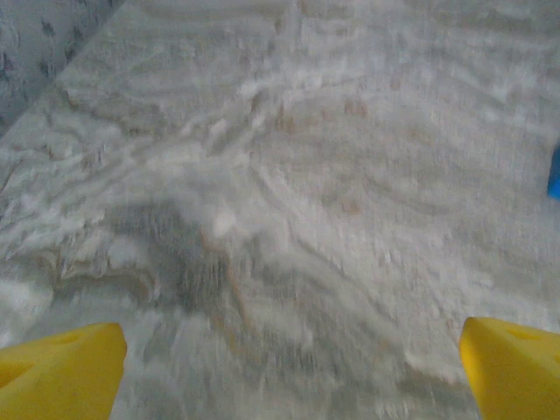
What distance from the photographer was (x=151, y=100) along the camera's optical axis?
24.4cm

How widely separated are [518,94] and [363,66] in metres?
0.10

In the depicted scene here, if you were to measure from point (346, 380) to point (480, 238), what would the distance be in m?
0.09

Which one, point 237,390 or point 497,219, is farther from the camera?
point 497,219

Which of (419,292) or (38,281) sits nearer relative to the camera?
(419,292)

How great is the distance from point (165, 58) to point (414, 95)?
0.19 m

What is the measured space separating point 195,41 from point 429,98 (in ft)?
0.61

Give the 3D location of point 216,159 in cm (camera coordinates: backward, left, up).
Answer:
(-20.6, 4.1, 3.1)

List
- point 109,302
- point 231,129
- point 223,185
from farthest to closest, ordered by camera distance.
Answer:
point 231,129, point 223,185, point 109,302

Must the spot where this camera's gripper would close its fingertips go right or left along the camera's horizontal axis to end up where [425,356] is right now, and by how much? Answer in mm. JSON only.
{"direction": "right", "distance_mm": 55}

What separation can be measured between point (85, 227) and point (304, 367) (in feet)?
0.46

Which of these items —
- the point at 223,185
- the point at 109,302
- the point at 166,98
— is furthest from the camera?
the point at 166,98

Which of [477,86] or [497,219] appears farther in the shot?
[477,86]

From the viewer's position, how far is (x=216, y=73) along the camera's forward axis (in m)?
0.25

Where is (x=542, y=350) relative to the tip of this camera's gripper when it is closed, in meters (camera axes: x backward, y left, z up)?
(0.023, -0.052, 0.006)

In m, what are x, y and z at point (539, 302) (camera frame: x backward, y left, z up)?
(-0.143, -0.107, -0.039)

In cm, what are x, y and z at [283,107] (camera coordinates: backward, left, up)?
(-22.4, 0.1, 6.7)

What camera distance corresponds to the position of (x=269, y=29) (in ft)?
0.90

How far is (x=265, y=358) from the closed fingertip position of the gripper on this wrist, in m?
0.06

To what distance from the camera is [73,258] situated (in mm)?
180

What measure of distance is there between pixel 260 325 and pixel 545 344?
0.344 ft

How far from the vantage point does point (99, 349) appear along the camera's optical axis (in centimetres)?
8.3

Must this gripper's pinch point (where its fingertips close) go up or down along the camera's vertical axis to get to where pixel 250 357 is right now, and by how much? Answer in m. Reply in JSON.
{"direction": "down", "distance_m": 0.027}

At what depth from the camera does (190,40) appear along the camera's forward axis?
0.28 m

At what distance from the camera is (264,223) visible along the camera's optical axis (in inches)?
7.03

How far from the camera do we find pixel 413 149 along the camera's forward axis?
0.633ft

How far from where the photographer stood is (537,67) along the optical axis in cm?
21.5
